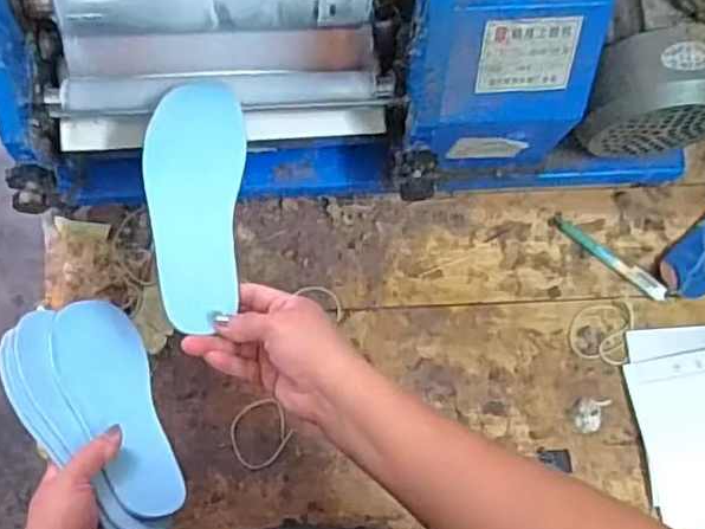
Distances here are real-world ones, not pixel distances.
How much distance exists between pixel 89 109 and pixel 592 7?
428 millimetres

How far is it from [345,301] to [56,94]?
0.340 meters

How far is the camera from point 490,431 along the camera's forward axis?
0.727 meters

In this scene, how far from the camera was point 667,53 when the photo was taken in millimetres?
663

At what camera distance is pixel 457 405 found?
0.726 m

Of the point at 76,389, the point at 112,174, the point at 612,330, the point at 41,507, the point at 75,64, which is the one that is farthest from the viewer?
the point at 612,330

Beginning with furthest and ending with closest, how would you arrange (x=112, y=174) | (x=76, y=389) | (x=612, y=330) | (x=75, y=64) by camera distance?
1. (x=612, y=330)
2. (x=112, y=174)
3. (x=75, y=64)
4. (x=76, y=389)

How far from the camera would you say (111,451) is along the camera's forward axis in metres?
0.491

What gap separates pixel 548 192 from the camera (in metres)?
0.808

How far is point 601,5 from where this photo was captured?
1.982ft

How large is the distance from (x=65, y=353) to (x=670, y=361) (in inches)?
23.42

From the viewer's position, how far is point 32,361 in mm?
549

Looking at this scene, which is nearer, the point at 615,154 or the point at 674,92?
the point at 674,92

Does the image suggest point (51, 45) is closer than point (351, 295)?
Yes

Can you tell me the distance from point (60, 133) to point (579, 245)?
1.763 ft

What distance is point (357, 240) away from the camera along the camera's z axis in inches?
29.89

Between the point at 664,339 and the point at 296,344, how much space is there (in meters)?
0.463

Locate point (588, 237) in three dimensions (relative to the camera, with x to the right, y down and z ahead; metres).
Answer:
(0.245, -0.025, 0.795)

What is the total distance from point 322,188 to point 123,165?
20.1 cm

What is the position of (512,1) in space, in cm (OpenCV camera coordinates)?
(12.2, -20.3, 60.1)

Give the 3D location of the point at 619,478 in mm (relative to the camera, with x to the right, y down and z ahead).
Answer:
(263, 217, 727)

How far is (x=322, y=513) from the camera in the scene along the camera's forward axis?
67.8cm

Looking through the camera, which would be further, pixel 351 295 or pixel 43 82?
pixel 351 295
